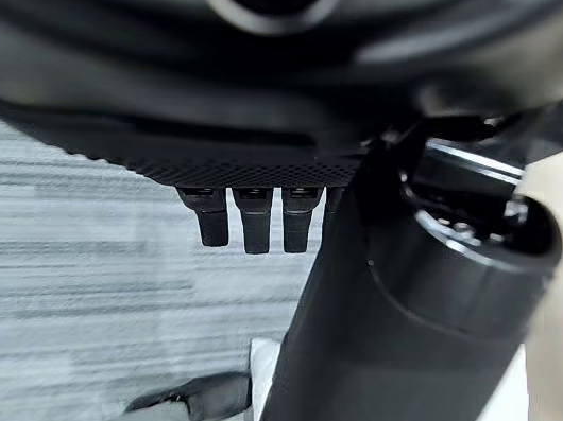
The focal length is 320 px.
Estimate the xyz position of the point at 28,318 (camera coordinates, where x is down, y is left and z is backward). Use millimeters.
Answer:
(187, 435, -556)

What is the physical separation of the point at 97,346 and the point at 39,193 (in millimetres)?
293

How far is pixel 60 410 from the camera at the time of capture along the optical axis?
538 mm

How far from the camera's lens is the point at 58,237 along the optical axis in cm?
58.6

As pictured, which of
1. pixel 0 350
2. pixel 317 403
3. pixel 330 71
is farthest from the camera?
pixel 0 350

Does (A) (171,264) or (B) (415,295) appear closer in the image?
(B) (415,295)

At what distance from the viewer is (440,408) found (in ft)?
0.221

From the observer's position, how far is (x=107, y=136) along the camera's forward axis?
0.066 meters

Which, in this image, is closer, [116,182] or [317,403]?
[317,403]

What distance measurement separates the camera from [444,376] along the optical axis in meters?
0.065

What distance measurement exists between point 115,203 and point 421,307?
65.1 centimetres

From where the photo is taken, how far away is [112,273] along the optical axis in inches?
23.33

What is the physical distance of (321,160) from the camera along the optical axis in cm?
7.7

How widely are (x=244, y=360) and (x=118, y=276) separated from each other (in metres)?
0.281

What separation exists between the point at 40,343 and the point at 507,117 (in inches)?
28.09

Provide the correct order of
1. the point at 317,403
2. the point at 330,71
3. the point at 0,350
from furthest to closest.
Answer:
the point at 0,350
the point at 317,403
the point at 330,71

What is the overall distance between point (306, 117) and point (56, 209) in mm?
673

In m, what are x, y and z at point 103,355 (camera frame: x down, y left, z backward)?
(0.256, 0.312, -0.564)

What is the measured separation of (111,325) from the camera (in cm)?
57.6

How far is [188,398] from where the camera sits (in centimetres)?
53.0

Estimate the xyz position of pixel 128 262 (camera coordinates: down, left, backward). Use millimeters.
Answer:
(97, 285, -601)

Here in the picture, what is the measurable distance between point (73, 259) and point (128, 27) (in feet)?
2.133

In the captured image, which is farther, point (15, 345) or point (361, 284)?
point (15, 345)
